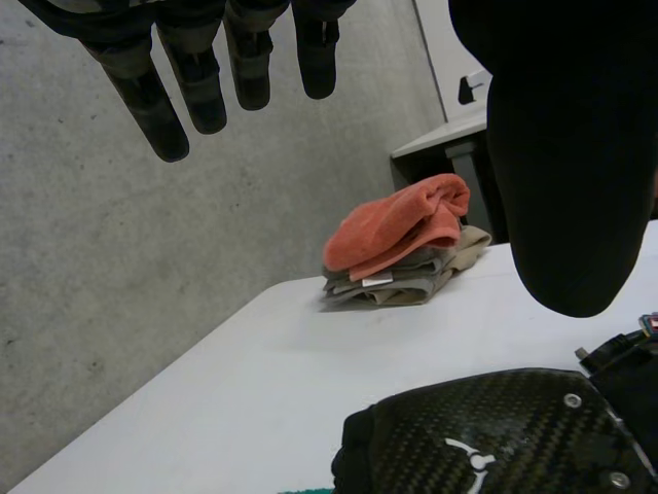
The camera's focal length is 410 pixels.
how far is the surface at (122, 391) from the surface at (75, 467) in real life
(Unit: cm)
around 15.2 centimeters
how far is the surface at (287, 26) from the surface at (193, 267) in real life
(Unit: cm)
around 85.3 centimeters
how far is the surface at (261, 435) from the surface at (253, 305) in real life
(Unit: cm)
around 47.8 centimeters
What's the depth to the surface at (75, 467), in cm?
around 50.8 centimeters
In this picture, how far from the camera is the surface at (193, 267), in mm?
around 810 millimeters
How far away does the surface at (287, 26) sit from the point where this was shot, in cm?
around 123.7 centimeters
